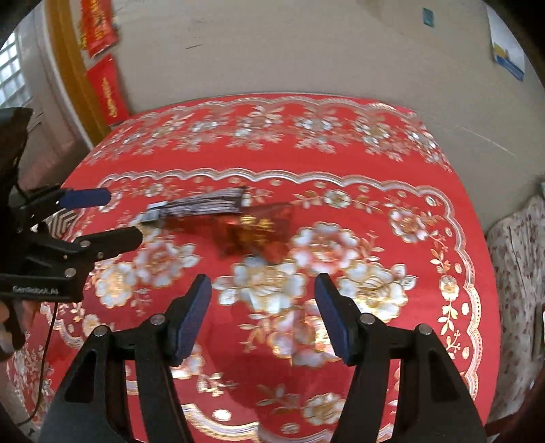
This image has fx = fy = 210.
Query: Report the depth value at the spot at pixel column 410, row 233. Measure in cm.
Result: 17.6 cm
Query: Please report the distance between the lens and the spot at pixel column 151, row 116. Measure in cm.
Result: 47.3 cm
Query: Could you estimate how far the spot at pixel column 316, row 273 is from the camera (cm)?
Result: 17.0 cm
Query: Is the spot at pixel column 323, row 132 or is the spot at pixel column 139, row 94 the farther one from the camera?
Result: the spot at pixel column 139, row 94
